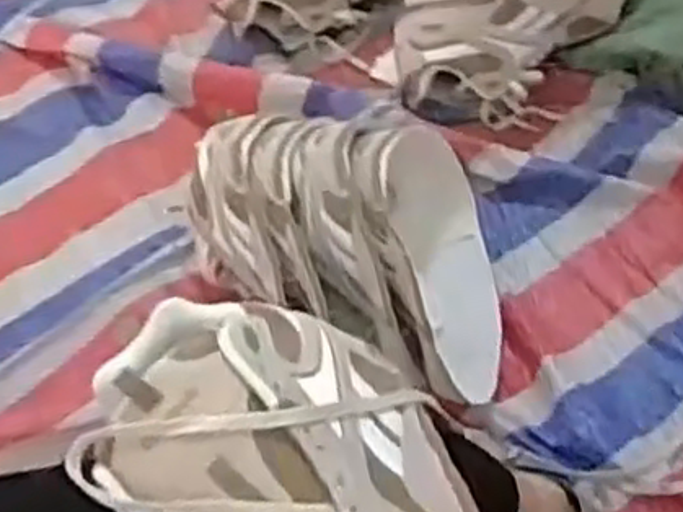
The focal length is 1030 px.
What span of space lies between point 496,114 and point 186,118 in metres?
0.34

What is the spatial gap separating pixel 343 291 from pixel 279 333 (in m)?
0.34

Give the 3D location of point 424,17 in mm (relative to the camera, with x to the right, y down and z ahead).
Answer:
(83, -240, 1023)

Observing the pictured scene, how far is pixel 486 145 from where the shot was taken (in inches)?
41.80

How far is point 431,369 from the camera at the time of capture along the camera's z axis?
88.2cm

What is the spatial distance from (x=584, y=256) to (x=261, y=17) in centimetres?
44.9

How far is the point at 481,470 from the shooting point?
722mm

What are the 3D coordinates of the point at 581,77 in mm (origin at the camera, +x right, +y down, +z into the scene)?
(262, -196, 1096)

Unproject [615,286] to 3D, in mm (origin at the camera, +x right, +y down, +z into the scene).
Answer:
(265, 31, 973)

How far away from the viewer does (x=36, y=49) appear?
4.145ft

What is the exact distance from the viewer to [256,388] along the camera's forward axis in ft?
1.79

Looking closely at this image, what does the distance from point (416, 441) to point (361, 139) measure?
1.357 ft

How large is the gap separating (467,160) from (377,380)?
1.666 feet

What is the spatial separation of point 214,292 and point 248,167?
14.1cm

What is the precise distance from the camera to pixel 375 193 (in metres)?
0.90

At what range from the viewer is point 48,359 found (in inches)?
40.45

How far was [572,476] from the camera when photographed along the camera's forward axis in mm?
873

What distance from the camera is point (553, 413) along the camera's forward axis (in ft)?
2.98
